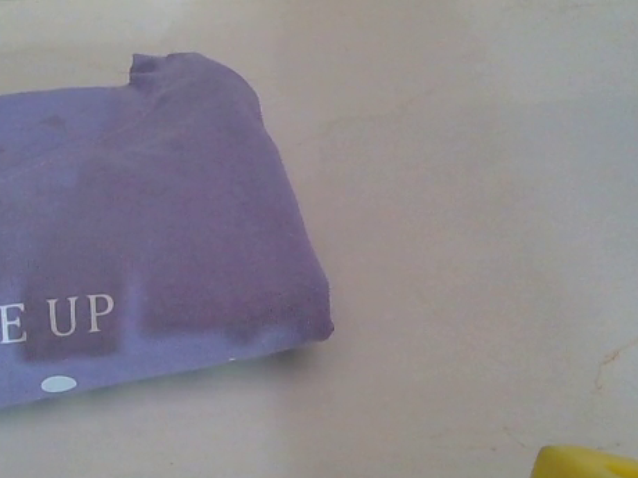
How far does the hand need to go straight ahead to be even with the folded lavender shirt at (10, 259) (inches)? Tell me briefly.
Close to 3.3 in.
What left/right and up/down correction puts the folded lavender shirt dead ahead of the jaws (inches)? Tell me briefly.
Adjust 2.9 in to the left and 0.1 in up.
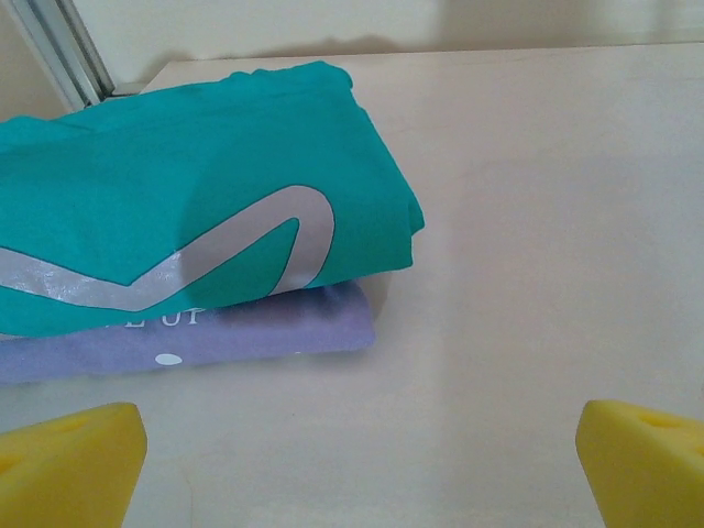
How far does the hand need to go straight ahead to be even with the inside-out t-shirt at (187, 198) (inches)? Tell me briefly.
Close to 2.8 in.
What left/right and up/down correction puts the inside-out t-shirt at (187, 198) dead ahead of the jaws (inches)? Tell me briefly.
Adjust 2.3 in to the left and 1.1 in up.
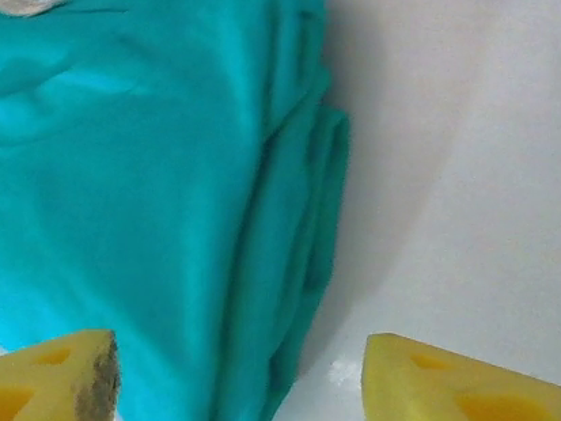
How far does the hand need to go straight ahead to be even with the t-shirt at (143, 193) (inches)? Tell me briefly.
Close to 2.2 in.
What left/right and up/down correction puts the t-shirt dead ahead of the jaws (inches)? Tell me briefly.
Adjust 1.0 in to the left and 0.1 in up.
